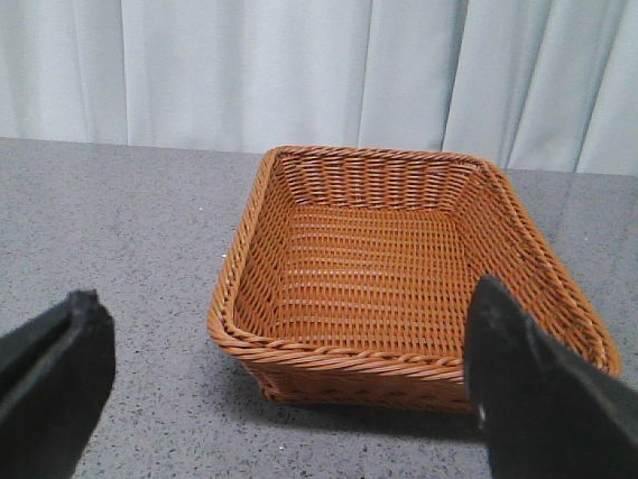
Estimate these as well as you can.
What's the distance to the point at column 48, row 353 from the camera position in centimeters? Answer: 8.0
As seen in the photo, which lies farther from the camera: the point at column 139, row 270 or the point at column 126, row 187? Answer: point at column 126, row 187
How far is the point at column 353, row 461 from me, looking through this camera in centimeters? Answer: 32.7
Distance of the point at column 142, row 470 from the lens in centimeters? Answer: 31.3
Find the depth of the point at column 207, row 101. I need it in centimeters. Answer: 71.9
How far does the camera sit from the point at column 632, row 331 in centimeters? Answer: 45.7
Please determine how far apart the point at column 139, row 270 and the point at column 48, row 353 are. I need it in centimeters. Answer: 42.2
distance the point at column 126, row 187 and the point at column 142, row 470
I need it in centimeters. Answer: 39.2
